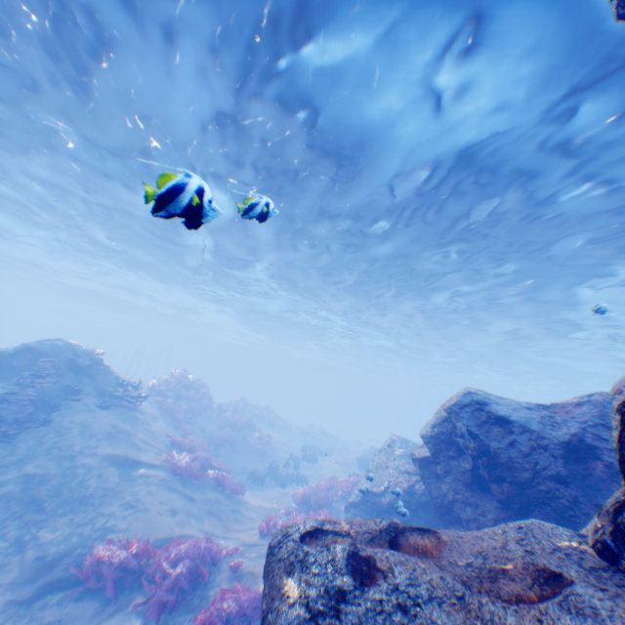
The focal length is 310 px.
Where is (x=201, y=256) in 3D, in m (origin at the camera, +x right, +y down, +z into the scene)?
(-8.20, -4.15, 23.11)

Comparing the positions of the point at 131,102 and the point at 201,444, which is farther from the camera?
the point at 201,444

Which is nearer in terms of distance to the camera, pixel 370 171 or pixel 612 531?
pixel 612 531

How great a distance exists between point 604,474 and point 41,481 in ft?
44.3

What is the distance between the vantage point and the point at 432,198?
12398mm

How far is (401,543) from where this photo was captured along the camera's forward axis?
375 centimetres

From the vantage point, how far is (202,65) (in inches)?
350

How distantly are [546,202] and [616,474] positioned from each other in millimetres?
9830

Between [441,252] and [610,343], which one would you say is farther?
[610,343]

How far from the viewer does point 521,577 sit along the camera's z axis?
279 cm

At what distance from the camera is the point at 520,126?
884cm

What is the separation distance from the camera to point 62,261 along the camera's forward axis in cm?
3177

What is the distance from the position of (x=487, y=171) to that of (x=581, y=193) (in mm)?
3385

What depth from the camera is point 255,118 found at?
10.3 m

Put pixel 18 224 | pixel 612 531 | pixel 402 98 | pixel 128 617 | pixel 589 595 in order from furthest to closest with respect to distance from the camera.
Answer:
pixel 18 224 → pixel 402 98 → pixel 128 617 → pixel 612 531 → pixel 589 595

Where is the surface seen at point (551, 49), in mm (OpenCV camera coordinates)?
(5331, -5876, 6977)

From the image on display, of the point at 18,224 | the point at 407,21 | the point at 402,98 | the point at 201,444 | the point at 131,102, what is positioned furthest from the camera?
the point at 18,224

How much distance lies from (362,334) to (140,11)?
33.2 meters

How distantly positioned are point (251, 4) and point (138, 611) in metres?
13.6

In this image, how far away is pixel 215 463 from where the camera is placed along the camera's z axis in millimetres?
14836

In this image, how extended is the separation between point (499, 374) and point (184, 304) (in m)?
45.6

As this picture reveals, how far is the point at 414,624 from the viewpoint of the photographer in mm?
2621

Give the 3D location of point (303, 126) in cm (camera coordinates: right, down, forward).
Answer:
(-30, -610, 1024)
